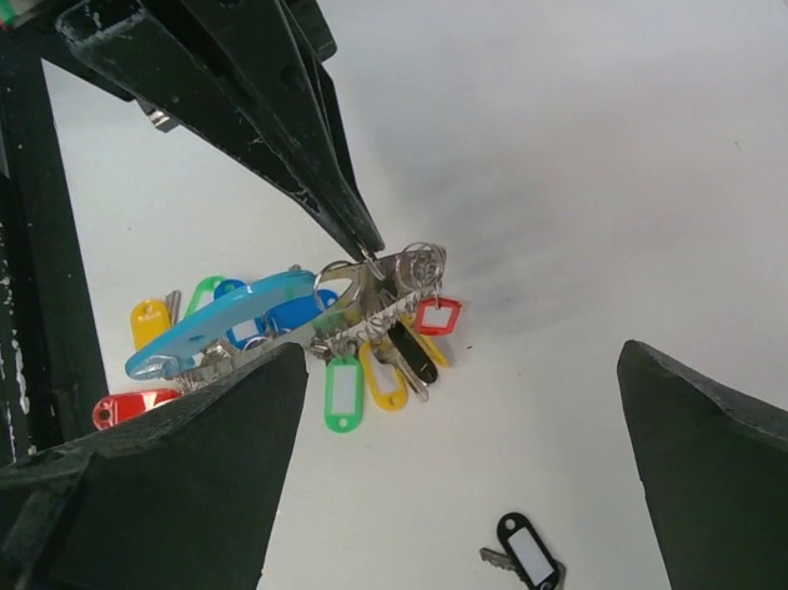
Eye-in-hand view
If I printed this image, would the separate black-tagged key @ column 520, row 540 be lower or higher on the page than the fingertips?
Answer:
lower
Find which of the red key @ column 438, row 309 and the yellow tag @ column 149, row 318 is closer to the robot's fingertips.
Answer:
the red key
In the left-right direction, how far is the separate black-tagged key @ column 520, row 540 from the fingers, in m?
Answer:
right by 0.033 m
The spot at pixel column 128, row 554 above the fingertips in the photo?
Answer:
no
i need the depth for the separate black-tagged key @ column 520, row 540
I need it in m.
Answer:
0.320 m
